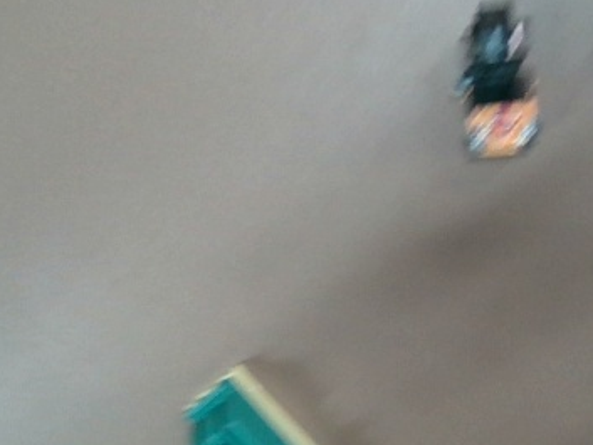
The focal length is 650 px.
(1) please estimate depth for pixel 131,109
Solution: 41.3 cm
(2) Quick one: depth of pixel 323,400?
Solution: 43.1 cm
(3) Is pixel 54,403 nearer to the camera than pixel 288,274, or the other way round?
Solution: pixel 288,274
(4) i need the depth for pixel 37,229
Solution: 44.8 cm
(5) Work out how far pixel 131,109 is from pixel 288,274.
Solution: 14.3 cm
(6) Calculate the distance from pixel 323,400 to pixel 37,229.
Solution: 22.6 cm
